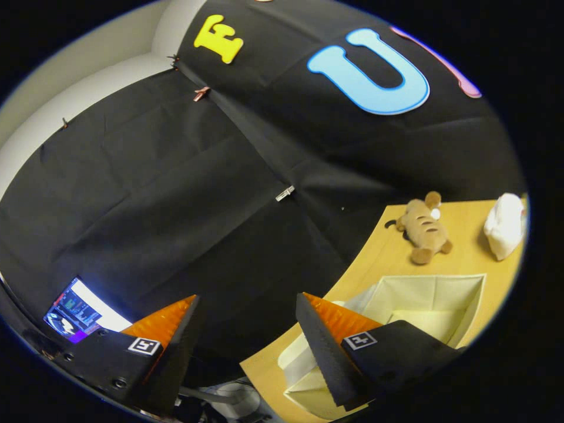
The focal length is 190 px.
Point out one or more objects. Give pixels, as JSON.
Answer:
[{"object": "plush toy", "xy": [424, 229]}, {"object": "tabletop", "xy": [462, 258]}, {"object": "box", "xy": [430, 306]}]

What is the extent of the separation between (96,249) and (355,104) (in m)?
1.109

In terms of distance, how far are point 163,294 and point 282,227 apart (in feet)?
1.956

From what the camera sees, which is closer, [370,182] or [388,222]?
[388,222]

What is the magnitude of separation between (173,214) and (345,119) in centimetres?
74.2

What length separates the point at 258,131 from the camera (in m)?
0.821

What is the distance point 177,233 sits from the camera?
64.9 cm

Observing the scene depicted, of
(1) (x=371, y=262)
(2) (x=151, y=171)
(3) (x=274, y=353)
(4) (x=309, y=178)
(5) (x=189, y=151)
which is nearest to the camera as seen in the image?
(3) (x=274, y=353)

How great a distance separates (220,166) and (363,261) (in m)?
0.680

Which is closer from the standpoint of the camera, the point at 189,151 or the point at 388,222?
the point at 388,222

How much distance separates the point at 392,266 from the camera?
1.416 ft

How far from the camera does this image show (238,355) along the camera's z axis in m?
0.677

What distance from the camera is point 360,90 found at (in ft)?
1.427

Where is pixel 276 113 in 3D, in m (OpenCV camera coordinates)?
(-0.006, -0.475, 0.722)

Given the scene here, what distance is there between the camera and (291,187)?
0.877 meters

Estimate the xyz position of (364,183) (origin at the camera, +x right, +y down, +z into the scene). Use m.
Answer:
(0.341, -0.134, 0.734)

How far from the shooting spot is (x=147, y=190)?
61.3cm

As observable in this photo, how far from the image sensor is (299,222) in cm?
87.1
